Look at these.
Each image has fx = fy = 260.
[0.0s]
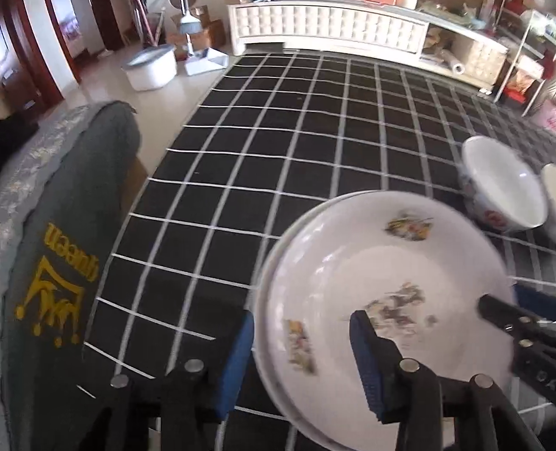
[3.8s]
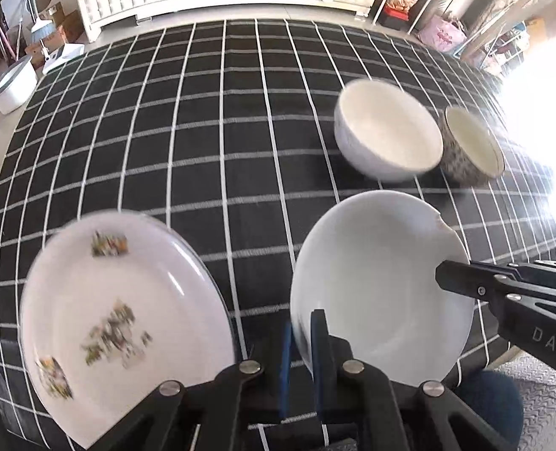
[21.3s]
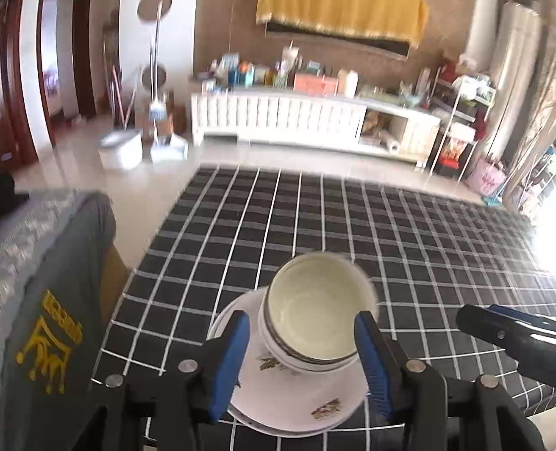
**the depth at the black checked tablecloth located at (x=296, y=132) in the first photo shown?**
290mm

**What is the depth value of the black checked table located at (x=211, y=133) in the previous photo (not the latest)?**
246mm

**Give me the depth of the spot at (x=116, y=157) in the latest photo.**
1348mm

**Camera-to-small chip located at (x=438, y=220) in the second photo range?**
129mm

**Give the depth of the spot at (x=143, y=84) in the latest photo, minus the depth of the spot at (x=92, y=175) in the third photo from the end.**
1324mm

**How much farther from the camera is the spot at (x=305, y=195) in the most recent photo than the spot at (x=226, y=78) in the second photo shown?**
260mm

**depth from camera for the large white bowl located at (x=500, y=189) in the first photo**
214mm

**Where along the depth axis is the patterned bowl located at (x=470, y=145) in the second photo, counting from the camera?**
261mm

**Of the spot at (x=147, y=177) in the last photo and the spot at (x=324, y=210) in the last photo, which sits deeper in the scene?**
the spot at (x=147, y=177) in the last photo

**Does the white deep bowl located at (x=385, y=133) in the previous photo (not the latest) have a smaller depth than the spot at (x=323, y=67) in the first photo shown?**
yes

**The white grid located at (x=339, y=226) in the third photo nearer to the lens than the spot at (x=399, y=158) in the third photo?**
yes

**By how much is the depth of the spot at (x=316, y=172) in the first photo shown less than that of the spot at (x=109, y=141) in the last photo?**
1091mm

